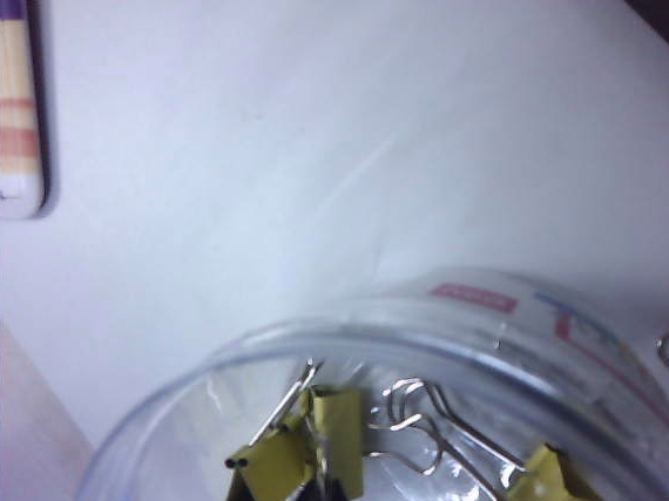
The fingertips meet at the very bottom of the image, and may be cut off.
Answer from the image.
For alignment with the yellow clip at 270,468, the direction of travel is left.
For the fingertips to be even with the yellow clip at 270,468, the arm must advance 0.8in.
